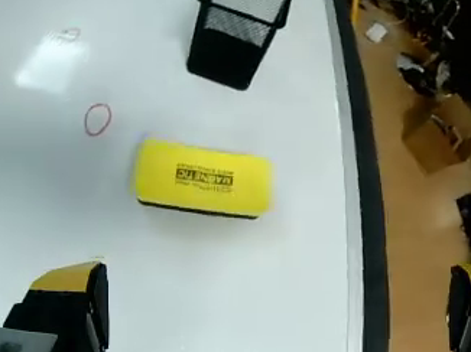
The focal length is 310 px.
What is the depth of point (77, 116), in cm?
23.9
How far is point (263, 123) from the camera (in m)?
0.310
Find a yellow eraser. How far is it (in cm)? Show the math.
Pixel: (187, 178)
Endpoints: (136, 170), (271, 189)
Size in pixels = sqrt((271 - 136)^2 + (189 - 170)^2) = 136 px
Physical size ≈ 11.0 cm
Distance = focal length * physical size / size in pixels = 310 * 11.0 / 136 = 25.1 cm
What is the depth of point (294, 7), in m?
0.432
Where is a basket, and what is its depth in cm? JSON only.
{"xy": [244, 15], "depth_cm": 23.5}
